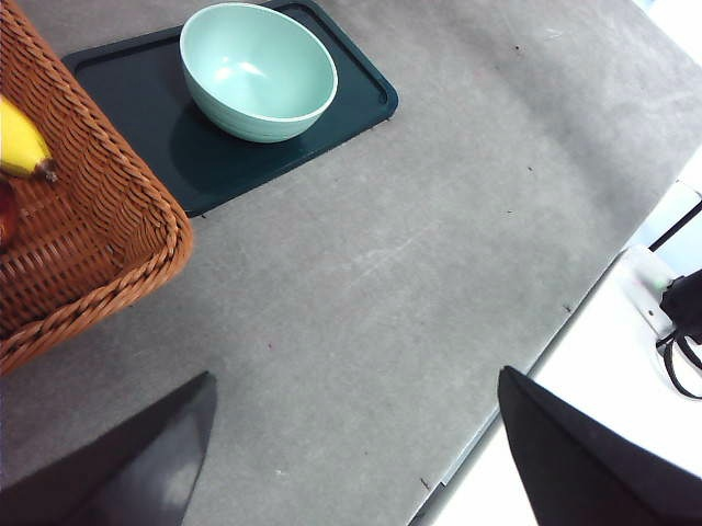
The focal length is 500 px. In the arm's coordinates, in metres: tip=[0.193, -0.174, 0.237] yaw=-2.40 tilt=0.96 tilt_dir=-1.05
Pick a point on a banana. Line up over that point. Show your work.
Banana: pixel (25, 156)
Going straight down, the gripper lands at: (252, 500)
Offset right in the picture ≈ -0.160 m
Offset up in the picture ≈ 0.172 m
Picture right, in the arm's axes = (cos(yaw), sin(yaw)) = (cos(-2.40), sin(-2.40)) = (-0.737, -0.675)
Picture up, in the arm's axes = (-sin(yaw), cos(yaw)) = (0.675, -0.737)
Move = offset right × picture right + offset up × picture up = -0.160 × (-0.737, -0.675) + 0.172 × (0.675, -0.737) = (0.234, -0.019) m
New position = tip + move = (0.193, -0.174) + (0.234, -0.019) = (0.427, -0.193) m
Distance to move = √(0.234² + (-0.019)²) = 0.235 m
Already lined up (within 0.02 m)? 0.235 ≥ 0.02, so no
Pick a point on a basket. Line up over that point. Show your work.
Basket: pixel (103, 236)
Going straight down, the gripper lands at: (252, 500)
Offset right in the picture ≈ -0.116 m
Offset up in the picture ≈ 0.149 m
Picture right, in the arm's axes = (cos(yaw), sin(yaw)) = (cos(-2.40), sin(-2.40)) = (-0.737, -0.675)
Picture up, in the arm's axes = (-sin(yaw), cos(yaw)) = (0.675, -0.737)
Move = offset right × picture right + offset up × picture up = -0.116 × (-0.737, -0.675) + 0.149 × (0.675, -0.737) = (0.186, -0.032) m
New position = tip + move = (0.193, -0.174) + (0.186, -0.032) = (0.379, -0.206) m
Distance to move = √(0.186² + (-0.032)²) = 0.189 m
Already lined up (within 0.02 m)? 0.189 ≥ 0.02, so no
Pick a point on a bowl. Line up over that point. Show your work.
Bowl: pixel (261, 79)
Going straight down, the gripper lands at: (252, 500)
Offset right in the picture ≈ -0.033 m
Offset up in the picture ≈ 0.335 m
Picture right, in the arm's axes = (cos(yaw), sin(yaw)) = (cos(-2.40), sin(-2.40)) = (-0.737, -0.675)
Picture up, in the arm's axes = (-sin(yaw), cos(yaw)) = (0.675, -0.737)
Move = offset right × picture right + offset up × picture up = -0.033 × (-0.737, -0.675) + 0.335 × (0.675, -0.737) = (0.250, -0.225) m
New position = tip + move = (0.193, -0.174) + (0.250, -0.225) = (0.443, -0.399) m
Distance to move = √(0.250² + (-0.225)²) = 0.336 m
Already lined up (within 0.02 m)? 0.336 ≥ 0.02, so no
